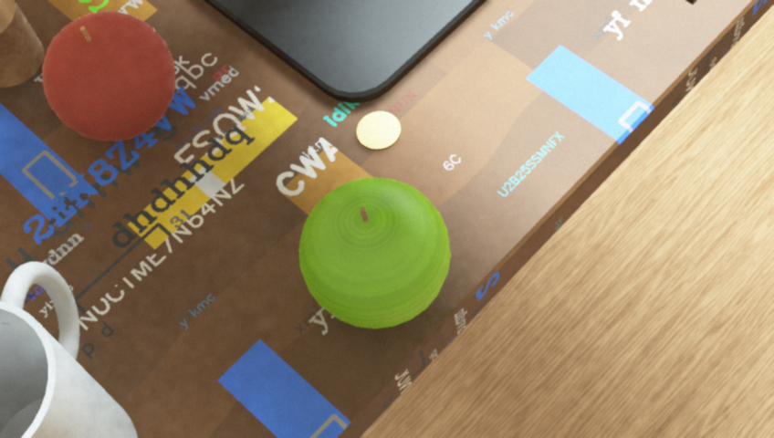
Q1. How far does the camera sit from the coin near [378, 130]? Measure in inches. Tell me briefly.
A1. The camera depth at the coin near [378, 130] is 24.8 in.

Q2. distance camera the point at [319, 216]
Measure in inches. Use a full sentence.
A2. In camera coordinates, the point at [319, 216] has a depth of 21.2 in.

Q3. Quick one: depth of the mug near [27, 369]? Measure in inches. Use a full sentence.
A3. From the look of it, the mug near [27, 369] is 21.4 in from the camera.

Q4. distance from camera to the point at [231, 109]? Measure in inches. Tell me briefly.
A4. The point at [231, 109] is at a depth of 25.6 in.

